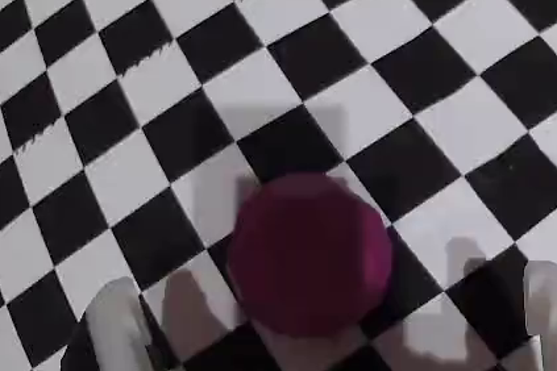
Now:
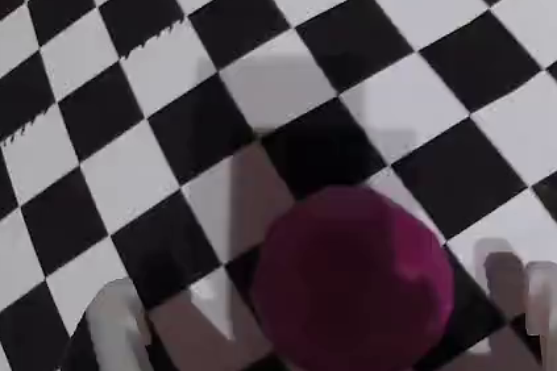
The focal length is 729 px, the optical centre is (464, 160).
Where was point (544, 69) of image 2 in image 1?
[478, 74]
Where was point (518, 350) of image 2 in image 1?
[453, 313]
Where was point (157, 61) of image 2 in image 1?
[150, 78]
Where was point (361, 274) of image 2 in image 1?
[313, 242]
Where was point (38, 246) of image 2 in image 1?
[48, 240]
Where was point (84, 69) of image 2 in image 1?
[86, 86]
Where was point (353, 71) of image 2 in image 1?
[315, 82]
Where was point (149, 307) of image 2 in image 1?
[143, 288]
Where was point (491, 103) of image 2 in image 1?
[432, 106]
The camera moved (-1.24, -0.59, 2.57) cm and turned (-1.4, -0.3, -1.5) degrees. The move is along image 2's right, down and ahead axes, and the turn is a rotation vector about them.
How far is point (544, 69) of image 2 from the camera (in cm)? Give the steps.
Same point in image 1: (478, 74)
Lens distortion: small
With the camera's turn undone = (478, 74) rotated by (1.4, 0.3, 1.5) degrees = (484, 56)
Shift in x = 484 - 544 = -60 px
Pixels from centre = 484 - 464 = 20 px
Depth = (focal length * move right - pixels from centre * move ahead) / shift = (729 * (-1.24) - 20 * 2.57) / (-60) = (-903.96 - 51.4) / (-60) = -955.36 / (-60) = 15.9 cm
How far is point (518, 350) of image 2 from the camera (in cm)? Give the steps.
Same point in image 1: (453, 313)
Lens distortion: too large to triangulate
Estimated depth ≈ 13.3 cm
